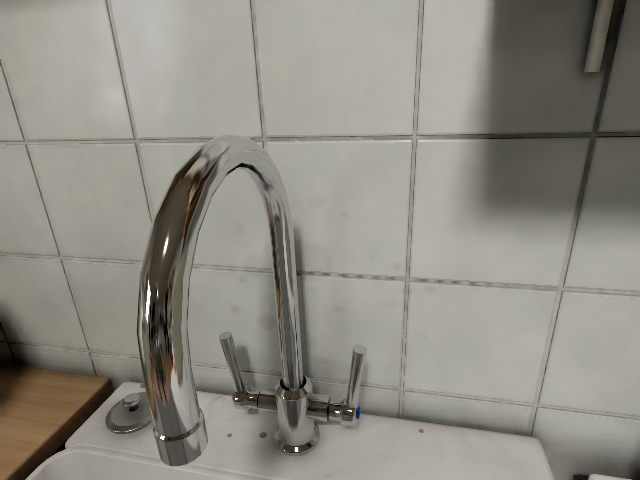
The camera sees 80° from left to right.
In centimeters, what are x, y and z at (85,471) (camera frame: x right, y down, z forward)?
(-28.2, 27.8, 45.6)

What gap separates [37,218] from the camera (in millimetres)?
489

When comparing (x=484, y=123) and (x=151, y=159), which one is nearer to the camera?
(x=484, y=123)

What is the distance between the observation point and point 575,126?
0.33 meters

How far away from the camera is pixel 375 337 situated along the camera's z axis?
44.5 centimetres

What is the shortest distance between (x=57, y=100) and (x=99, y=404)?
16.18 inches

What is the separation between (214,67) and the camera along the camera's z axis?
373mm

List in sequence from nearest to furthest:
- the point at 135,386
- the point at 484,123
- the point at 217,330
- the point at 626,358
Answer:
the point at 484,123 → the point at 626,358 → the point at 217,330 → the point at 135,386

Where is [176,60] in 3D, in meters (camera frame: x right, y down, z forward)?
(-0.143, -0.179, 0.378)

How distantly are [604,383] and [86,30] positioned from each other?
65.5 cm

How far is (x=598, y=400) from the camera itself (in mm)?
414

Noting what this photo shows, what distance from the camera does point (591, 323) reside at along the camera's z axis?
38.5 cm

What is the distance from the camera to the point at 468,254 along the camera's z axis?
15.21 inches

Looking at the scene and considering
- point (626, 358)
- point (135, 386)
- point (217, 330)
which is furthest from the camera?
point (135, 386)

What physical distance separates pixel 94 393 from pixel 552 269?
60.2 cm

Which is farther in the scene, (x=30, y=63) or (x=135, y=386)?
(x=135, y=386)

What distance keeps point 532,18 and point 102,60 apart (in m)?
0.41

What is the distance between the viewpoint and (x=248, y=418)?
1.583ft

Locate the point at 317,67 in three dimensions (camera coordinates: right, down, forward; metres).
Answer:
(-0.002, -0.160, 0.353)

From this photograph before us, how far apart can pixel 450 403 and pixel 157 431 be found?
369 mm

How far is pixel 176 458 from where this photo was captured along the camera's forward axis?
194 mm

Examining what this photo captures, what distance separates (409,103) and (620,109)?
17.2 centimetres

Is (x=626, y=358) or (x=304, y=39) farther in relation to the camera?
(x=626, y=358)
